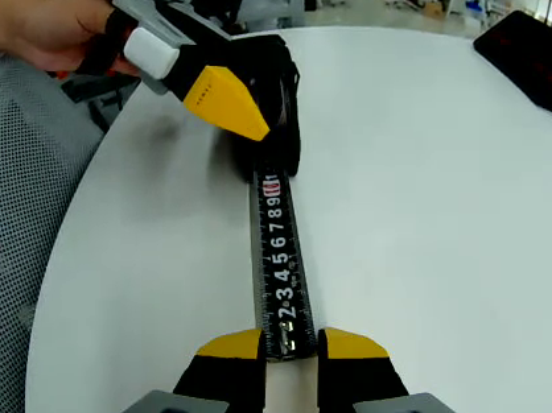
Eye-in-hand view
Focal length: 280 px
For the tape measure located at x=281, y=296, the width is 2 centimetres.
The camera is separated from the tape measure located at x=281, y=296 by 12 centimetres.
